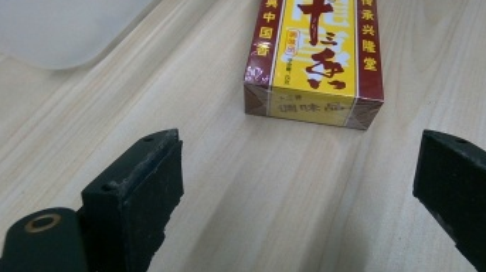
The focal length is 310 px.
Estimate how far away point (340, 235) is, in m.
0.123
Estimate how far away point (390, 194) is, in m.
0.132
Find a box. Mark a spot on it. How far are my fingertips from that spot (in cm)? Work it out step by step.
Where the fingertips would meet: pixel (298, 148), depth ≈ 11.4 cm
Box: pixel (312, 70), depth ≈ 13.2 cm
Forward = object depth - fingertip depth = 13.2 - 11.4 = 1.8 cm
Right of the fingertips ≈ 0.8 cm
Down from the fingertips ≈ -3.2 cm
Straight-line distance = sqrt(forward^2 + right^2 + down^2) = sqrt(1.8^2 + 0.8^2 + (-3.2)^2) = 3.8 cm
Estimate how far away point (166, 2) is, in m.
0.186
